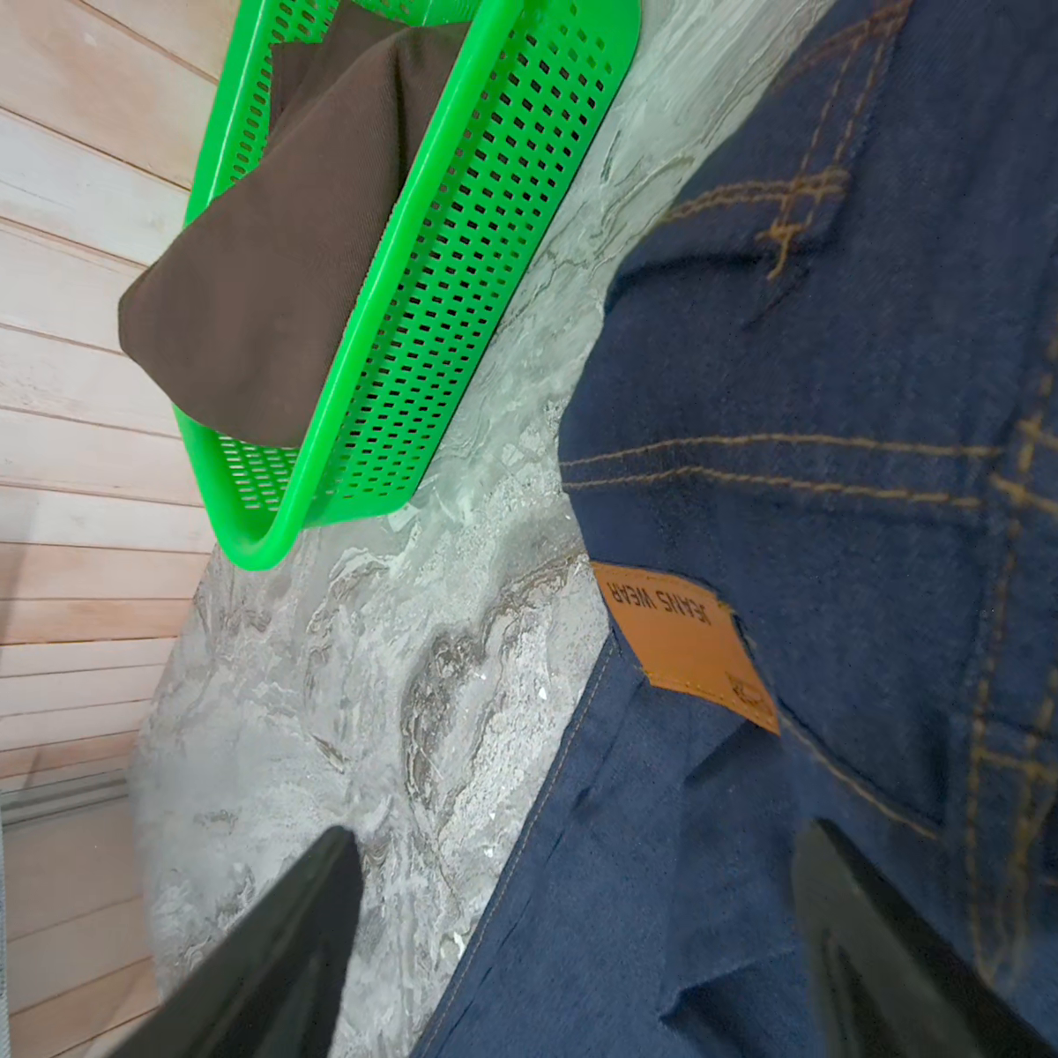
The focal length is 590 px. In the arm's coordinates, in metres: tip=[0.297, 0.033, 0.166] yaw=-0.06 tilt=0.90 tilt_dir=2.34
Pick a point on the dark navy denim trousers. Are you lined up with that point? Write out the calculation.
Dark navy denim trousers: pixel (943, 299)
Going straight down, the gripper lands at: (859, 702)
Error right in the picture ≈ 0.049 m
Error up in the picture ≈ 0.086 m
Picture right, in the arm's axes = (cos(yaw), sin(yaw)) = (cos(-0.06), sin(-0.06)) = (0.998, -0.060)
Picture up, in the arm's axes = (-sin(yaw), cos(yaw)) = (0.060, 0.998)
Move = error right × picture right + error up × picture up = 0.049 × (0.998, -0.060) + 0.086 × (0.060, 0.998) = (0.054, 0.083) m
Goal = tip + move = (0.297, 0.033) + (0.054, 0.083) = (0.351, 0.116) m
Length of the move = √(0.054² + 0.083²) = 0.099 m
Lined up (within 0.02 m)? 0.099 ≥ 0.02, so no
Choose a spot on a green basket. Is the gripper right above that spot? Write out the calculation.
Green basket: pixel (544, 56)
Going straight down, the gripper lands at: (859, 702)
Error right in the picture ≈ -0.093 m
Error up in the picture ≈ 0.242 m
Picture right, in the arm's axes = (cos(yaw), sin(yaw)) = (cos(-0.06), sin(-0.06)) = (0.998, -0.060)
Picture up, in the arm's axes = (-sin(yaw), cos(yaw)) = (0.060, 0.998)
Move = error right × picture right + error up × picture up = -0.093 × (0.998, -0.060) + 0.242 × (0.060, 0.998) = (-0.078, 0.247) m
Goal = tip + move = (0.297, 0.033) + (-0.078, 0.247) = (0.219, 0.280) m
Length of the move = √((-0.078)² + 0.247²) = 0.259 m
Lined up (within 0.02 m)? 0.259 ≥ 0.02, so no
